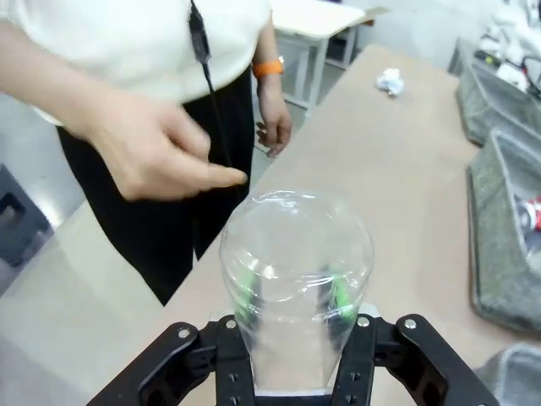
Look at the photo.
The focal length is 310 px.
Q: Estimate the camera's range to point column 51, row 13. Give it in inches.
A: 7.5
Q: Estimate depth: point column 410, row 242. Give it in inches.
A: 13.1
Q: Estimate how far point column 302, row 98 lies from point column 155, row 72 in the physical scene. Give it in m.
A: 1.991
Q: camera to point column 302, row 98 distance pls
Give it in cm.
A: 215.0
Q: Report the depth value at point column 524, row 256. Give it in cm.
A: 21.5
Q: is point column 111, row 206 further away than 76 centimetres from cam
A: No
